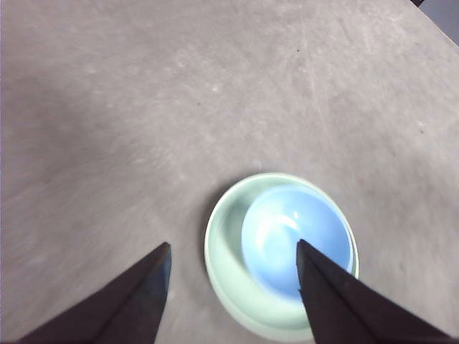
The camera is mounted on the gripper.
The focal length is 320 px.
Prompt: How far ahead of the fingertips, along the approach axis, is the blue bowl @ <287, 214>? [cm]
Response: 28.2 centimeters.

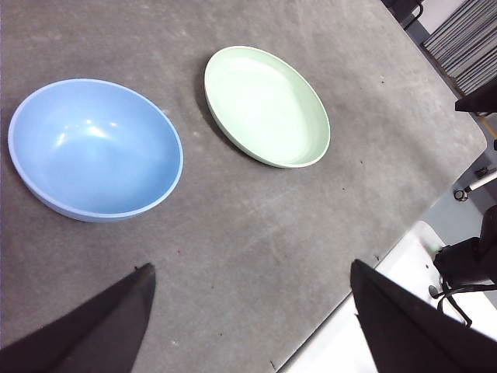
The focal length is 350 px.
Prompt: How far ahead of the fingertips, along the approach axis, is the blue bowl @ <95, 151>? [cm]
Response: 22.5 centimeters.

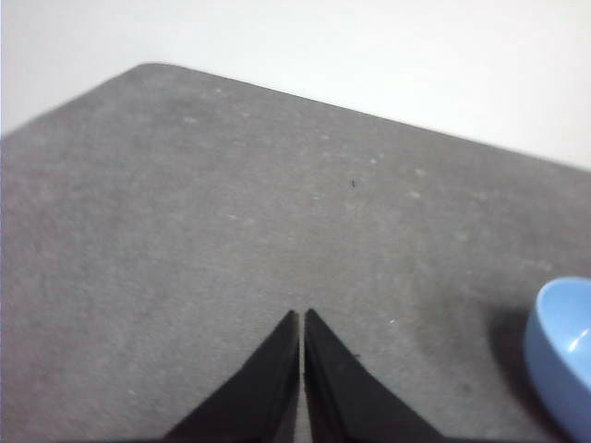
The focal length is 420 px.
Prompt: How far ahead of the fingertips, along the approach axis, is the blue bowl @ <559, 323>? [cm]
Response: 15.4 centimeters.

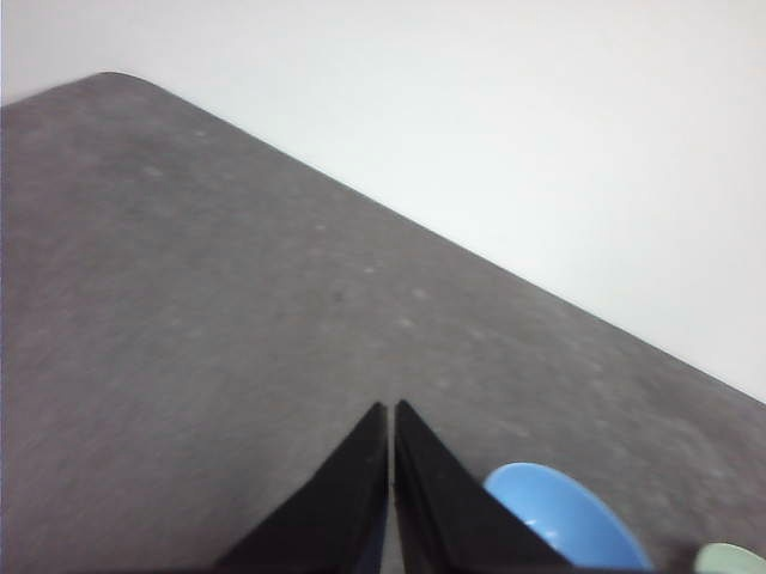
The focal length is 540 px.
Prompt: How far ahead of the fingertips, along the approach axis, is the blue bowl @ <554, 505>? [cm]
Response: 19.8 centimeters.

